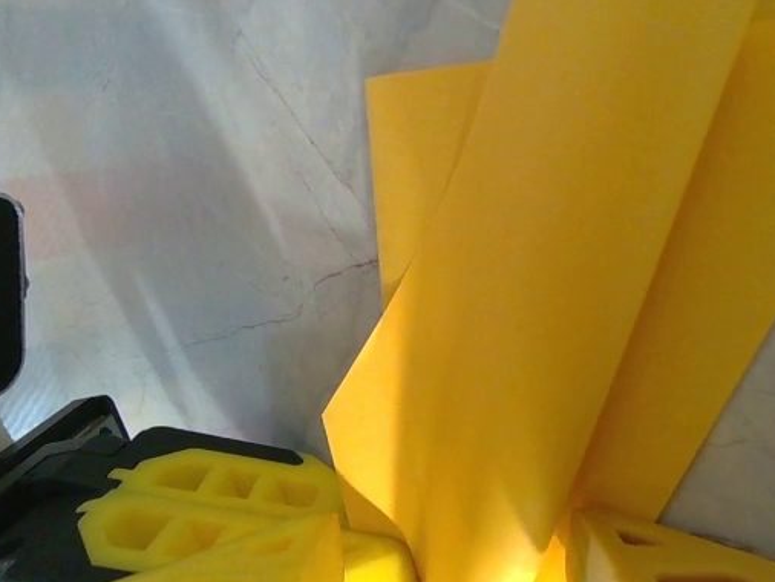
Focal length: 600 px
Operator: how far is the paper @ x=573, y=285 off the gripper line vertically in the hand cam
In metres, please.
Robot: 0.043 up
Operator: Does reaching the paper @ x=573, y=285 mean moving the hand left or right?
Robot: right
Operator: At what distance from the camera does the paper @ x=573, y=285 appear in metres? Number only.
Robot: 0.075
